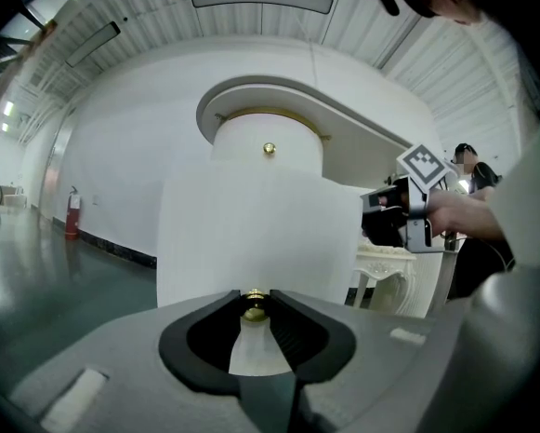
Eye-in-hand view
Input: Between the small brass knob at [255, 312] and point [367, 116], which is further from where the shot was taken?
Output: Point [367, 116] is more distant.
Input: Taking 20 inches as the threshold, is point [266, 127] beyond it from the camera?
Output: nope
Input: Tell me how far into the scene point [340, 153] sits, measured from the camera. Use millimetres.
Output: 473 millimetres.
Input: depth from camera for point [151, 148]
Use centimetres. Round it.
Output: Roughly 77 centimetres.
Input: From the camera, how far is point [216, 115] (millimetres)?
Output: It's 356 millimetres away.
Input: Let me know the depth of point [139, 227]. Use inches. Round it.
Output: Roughly 29 inches from the viewpoint.
